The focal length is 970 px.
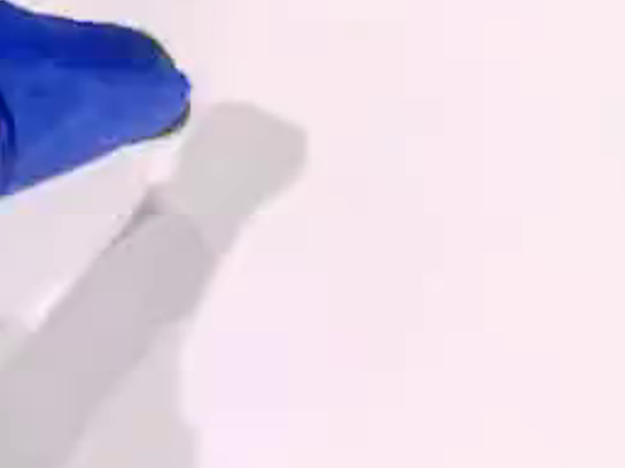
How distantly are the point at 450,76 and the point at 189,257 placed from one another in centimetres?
3.9

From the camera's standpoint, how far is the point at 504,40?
12.0 centimetres

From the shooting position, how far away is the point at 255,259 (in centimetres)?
11.7

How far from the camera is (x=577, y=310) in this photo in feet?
0.330

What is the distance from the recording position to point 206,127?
13.0cm

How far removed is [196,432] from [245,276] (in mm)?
19

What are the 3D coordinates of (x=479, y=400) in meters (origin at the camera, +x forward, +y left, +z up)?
(0.099, -0.016, -0.016)

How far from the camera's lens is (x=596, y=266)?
102 mm

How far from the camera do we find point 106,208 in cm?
13.0

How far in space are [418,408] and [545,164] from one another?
31 millimetres

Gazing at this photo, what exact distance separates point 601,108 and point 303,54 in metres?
0.040

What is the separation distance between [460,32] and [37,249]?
0.063 metres

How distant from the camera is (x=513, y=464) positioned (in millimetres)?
95

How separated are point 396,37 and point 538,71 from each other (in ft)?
0.064

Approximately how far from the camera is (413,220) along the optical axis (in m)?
0.112

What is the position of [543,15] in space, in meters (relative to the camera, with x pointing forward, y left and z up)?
(0.119, -0.028, 0.027)

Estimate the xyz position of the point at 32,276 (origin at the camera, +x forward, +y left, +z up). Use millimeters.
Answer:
(128, 38, -6)

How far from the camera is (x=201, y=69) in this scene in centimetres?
13.5
